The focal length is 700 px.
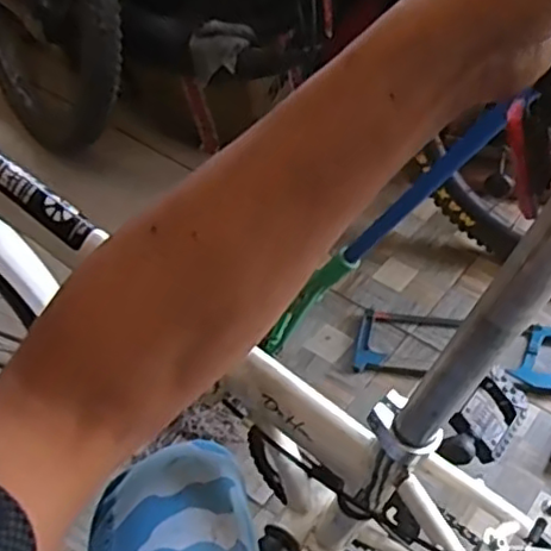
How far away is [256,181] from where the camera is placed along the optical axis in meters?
0.30

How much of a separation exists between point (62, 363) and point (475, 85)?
0.21 meters

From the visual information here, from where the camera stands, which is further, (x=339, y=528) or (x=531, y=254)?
(x=339, y=528)

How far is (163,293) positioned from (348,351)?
2.882 feet

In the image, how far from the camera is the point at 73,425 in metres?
0.31

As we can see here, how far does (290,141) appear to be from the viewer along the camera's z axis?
0.967 ft

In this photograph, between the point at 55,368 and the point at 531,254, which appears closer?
the point at 55,368

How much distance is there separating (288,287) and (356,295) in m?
0.95

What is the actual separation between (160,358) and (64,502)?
0.07 m

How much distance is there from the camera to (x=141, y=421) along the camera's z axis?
13.36 inches

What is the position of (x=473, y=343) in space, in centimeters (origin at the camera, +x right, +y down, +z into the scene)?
(12.5, 4.3, 42.4)

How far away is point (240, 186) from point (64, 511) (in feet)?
0.52

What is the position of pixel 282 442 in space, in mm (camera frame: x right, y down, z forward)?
(9, 156, 647)

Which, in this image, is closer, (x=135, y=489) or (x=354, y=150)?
(x=354, y=150)

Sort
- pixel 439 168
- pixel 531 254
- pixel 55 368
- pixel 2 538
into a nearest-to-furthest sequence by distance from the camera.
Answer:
pixel 2 538 → pixel 55 368 → pixel 531 254 → pixel 439 168

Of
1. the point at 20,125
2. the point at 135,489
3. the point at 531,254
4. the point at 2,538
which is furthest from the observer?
the point at 20,125

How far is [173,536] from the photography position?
23.35 inches

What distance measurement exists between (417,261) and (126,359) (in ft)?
3.41

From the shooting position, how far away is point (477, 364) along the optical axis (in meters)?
0.43

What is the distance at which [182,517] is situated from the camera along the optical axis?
23.73 inches

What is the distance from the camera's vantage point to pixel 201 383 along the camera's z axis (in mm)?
340

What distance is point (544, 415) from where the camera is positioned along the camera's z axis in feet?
3.47

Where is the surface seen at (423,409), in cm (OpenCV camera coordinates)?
(10.6, 9.7, 48.2)
